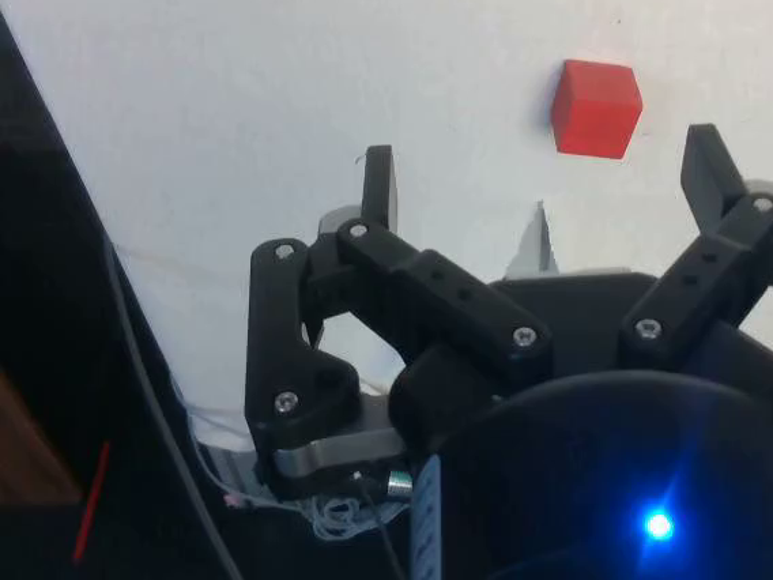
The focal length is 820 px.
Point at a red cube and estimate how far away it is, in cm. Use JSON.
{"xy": [596, 102], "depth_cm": 56.7}
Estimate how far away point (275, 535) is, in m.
1.08
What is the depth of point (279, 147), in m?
0.66
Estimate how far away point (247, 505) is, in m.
1.08
